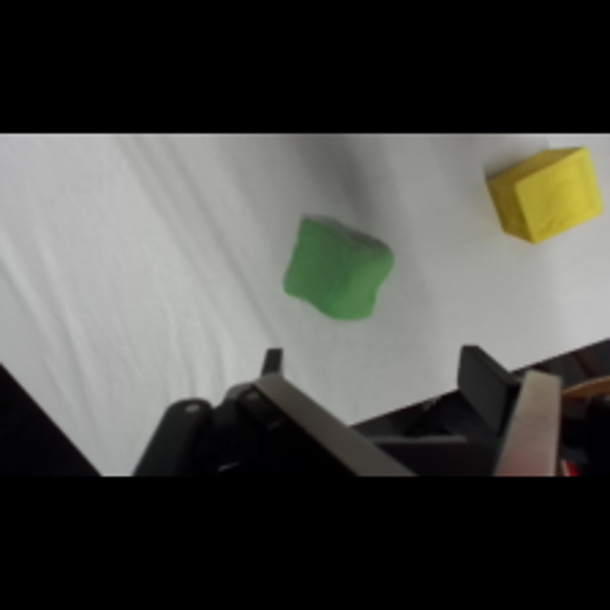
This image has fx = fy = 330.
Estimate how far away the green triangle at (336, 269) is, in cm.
32.6
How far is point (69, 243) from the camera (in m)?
0.35
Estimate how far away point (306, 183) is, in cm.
31.6
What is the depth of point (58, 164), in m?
0.32
